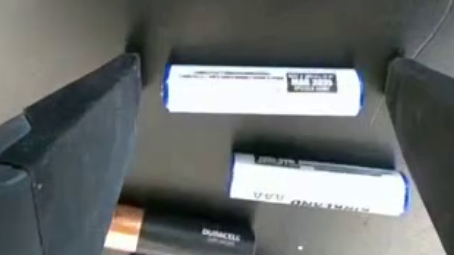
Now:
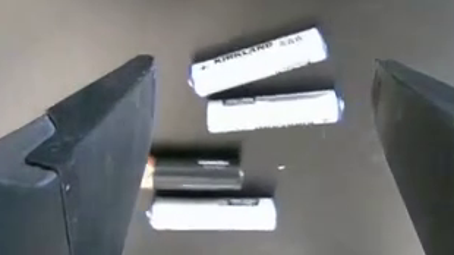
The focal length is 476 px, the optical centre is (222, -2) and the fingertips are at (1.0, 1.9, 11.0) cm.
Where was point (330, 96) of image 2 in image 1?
[394, 179]
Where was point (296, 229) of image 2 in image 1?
out of view
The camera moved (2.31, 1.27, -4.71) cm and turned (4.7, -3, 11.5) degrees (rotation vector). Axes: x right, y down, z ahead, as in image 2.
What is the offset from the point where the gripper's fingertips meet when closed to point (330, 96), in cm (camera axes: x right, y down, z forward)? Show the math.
In image 1: (394, 179)
Lens distortion: small
Without the rotation = (394, 179) rotated by (-4.7, 3, -11.5) degrees = (468, 186)
Disparity in x = 468 - 330 = 138 px
Pixels from centre = 468 - 222 = 246 px
Depth = (focal length * move right - pixels from centre * move ahead) / disparity = (476 * 2.31 - 246 * (-4.71)) / 138 = (1099.56 - (-1158.66)) / 138 = 2258.22 / 138 = 16.4 cm
Right of the camera = (x - centre x) * depth / focal length = (330 - 222) * 16.4 / 476 = 3.7 cm
Down from the camera = (y - centre y) * depth / focal length = (96 - (-2)) * 16.4 / 476 = 3.4 cm
Offset = (right, down, depth) - fingertips = (3.7, 3.4, 16.4) - (1.0, 1.9, 11.0) = (2.7, 1.5, 5.4) cm
Would the fingertips close on that exact spot? no
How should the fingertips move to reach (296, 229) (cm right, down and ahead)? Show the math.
In image 1: out of view, so can't triangulate
Depth by eye: about 18.3 cm
Right of the camera = (x - centre x) * depth / focal length = (296 - 222) * 18.3 / 476 = 2.8 cm
Down from the camera = (y - centre y) * depth / focal length = (229 - (-2)) * 18.3 / 476 = 8.9 cm
Offset = (right, down, depth) - fingertips = (2.8, 8.9, 18.3) - (1.0, 1.9, 11.0) = (1.8, 7.0, 7.3) cm
Would the fingertips close on that exact spot? no
